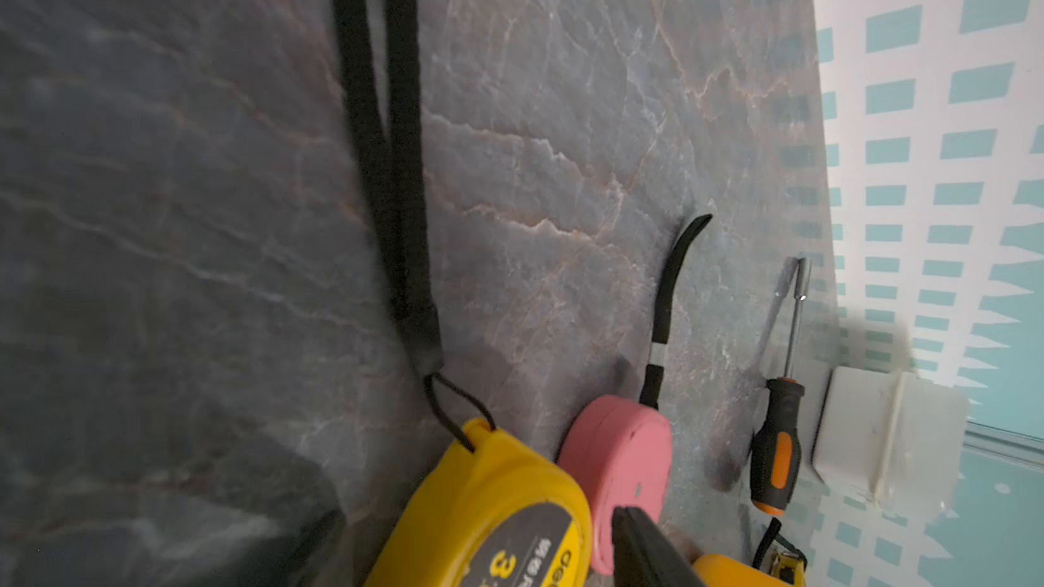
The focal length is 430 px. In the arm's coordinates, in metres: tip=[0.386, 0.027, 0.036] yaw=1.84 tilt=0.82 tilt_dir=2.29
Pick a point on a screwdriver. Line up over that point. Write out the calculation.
Screwdriver: pixel (773, 446)
Where the gripper would land: (478, 536)
Offset right in the image ≈ 0.316 m
Offset up in the image ≈ -0.092 m, after correcting for the viewing angle (in raw pixels, the point is above the landing spot)
Image right, in the arm's axes = (cos(yaw), sin(yaw)) = (cos(1.84), sin(1.84)) = (-0.266, 0.964)
Image up, in the arm's axes = (-sin(yaw), cos(yaw)) = (-0.964, -0.266)
Move = offset right * image right + offset up * image up = 0.316 * (-0.266, 0.964) + (-0.092) * (-0.964, -0.266) = (0.005, 0.329) m
Target = tip + move = (0.386, 0.027) + (0.005, 0.329) = (0.391, 0.356) m
Length of the move = sqrt(0.005^2 + 0.329^2) = 0.329 m
Lined up already (within 0.02 m)? 0.329 >= 0.02, so no
